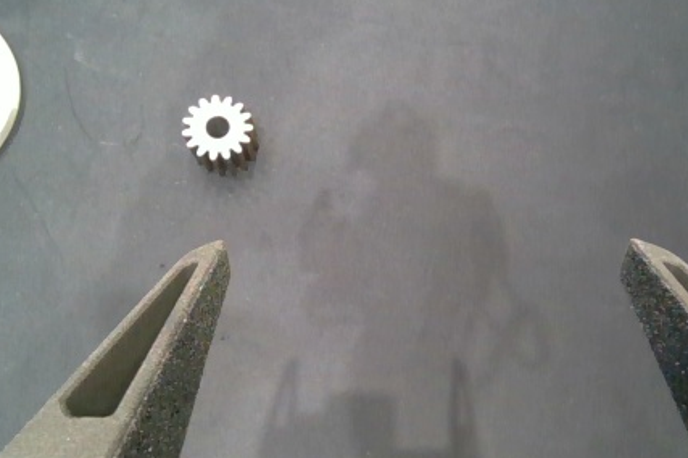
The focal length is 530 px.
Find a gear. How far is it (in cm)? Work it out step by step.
Pixel: (218, 133)
Endpoints: (210, 99), (228, 166)
Size in pixels = sqrt((228 - 210)**2 + (166 - 99)**2) = 69 px
Real size ~ 4.3 cm
Depth = focal length * real size / size in pixels = 530 * 4.3 / 69 = 33.0 cm
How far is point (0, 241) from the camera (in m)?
0.32
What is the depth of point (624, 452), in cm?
32.9
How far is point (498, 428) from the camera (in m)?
0.33
